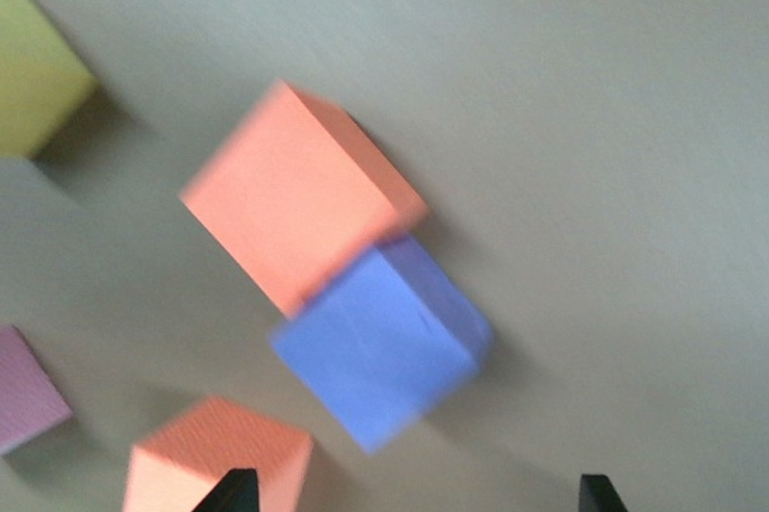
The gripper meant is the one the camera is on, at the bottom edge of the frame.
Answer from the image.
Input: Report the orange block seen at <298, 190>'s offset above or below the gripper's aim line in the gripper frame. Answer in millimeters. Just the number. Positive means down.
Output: -97
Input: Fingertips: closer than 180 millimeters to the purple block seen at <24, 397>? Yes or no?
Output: No.
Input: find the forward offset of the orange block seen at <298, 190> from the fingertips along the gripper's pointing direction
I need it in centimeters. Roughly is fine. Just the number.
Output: 4
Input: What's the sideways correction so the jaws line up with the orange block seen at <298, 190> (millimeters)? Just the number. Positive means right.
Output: -47
